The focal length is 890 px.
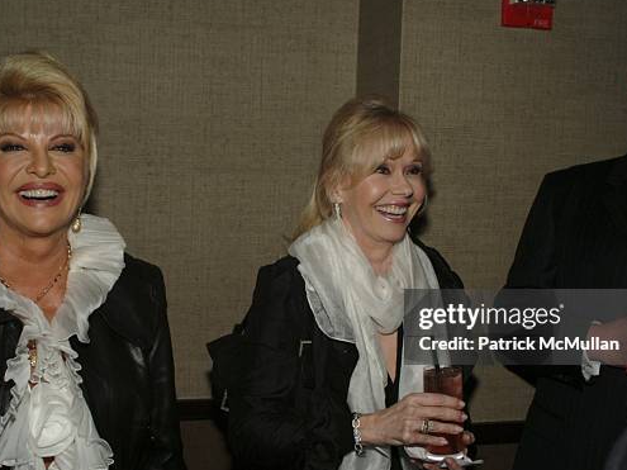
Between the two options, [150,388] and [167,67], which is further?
[167,67]

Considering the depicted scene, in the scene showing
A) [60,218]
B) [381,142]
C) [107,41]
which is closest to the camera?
[60,218]

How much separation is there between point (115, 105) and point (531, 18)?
4.93 feet

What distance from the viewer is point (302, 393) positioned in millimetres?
2132

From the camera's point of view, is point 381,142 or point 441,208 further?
point 441,208

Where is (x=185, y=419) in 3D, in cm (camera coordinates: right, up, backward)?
(-48, -69, -332)

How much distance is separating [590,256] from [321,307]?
30.5 inches

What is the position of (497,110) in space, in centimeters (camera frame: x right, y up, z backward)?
(66, 44, -315)

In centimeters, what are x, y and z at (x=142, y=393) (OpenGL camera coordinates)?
(-38, -35, -195)

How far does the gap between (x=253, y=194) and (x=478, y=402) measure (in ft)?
3.72

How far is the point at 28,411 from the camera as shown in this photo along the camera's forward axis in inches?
71.4

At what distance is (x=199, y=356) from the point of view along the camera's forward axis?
3352 mm

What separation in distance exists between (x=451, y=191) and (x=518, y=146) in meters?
0.30

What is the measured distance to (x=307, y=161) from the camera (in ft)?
11.2

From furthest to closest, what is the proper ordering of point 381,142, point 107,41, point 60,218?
point 107,41, point 381,142, point 60,218

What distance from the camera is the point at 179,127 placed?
3.24m

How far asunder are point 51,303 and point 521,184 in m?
1.84

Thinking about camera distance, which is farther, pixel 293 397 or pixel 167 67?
pixel 167 67

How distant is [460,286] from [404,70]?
901 millimetres

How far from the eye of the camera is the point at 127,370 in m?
1.95

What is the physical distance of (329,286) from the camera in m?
2.26

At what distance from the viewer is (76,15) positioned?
121 inches

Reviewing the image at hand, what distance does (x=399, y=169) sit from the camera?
231cm
